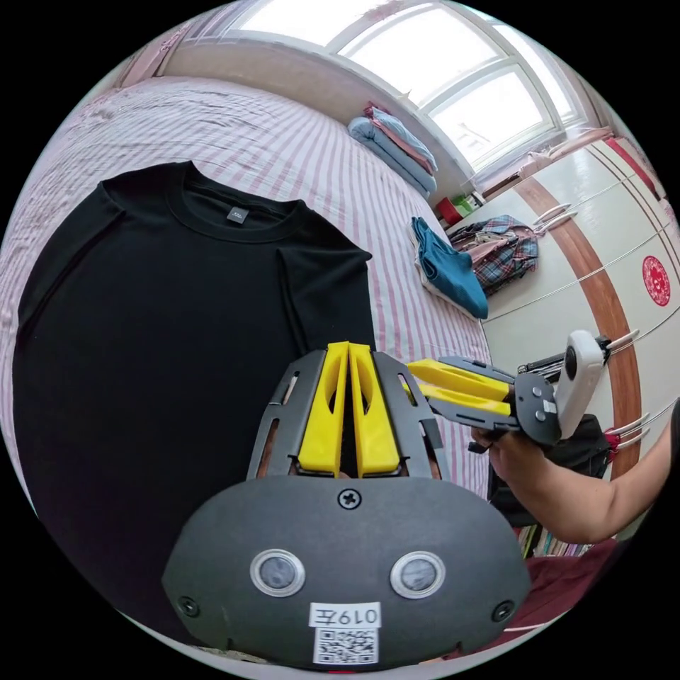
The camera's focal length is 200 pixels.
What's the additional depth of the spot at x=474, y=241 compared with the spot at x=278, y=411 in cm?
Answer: 123.8
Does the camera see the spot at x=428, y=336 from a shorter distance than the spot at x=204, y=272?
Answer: no
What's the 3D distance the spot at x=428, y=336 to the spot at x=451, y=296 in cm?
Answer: 21.6
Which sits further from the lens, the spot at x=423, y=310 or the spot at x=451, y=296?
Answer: spot at x=451, y=296
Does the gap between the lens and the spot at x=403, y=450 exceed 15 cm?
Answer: no
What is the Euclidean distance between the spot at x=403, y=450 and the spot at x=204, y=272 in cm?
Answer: 27.3
